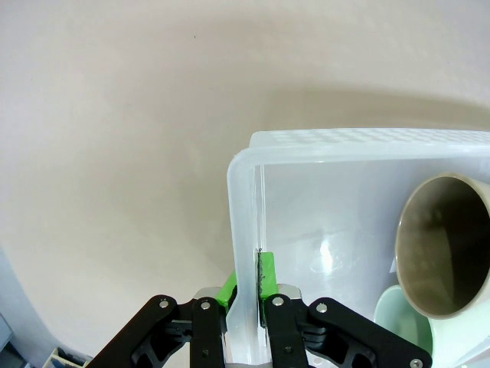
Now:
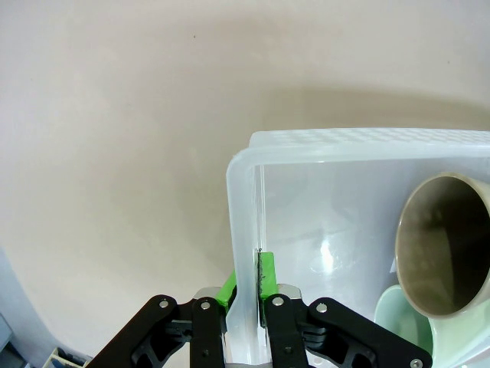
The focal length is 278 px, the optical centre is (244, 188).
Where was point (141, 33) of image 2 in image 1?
[141, 33]
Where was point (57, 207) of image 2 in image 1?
[57, 207]
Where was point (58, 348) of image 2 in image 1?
[58, 348]
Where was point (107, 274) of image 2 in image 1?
[107, 274]
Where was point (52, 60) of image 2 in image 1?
[52, 60]
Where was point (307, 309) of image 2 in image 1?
on the gripper
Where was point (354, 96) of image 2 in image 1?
[355, 97]
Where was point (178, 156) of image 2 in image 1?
[178, 157]
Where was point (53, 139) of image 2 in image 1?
[54, 139]
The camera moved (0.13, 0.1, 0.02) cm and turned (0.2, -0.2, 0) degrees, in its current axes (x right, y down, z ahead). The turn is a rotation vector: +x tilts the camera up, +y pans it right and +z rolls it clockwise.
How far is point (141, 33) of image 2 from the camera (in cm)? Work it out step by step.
In image 1: (141, 33)
Lens distortion: too large to triangulate
Depth by eye: about 16.6 cm
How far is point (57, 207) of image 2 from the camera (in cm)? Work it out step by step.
In image 1: (57, 207)
Lens distortion: too large to triangulate
Depth by eye: about 24.0 cm
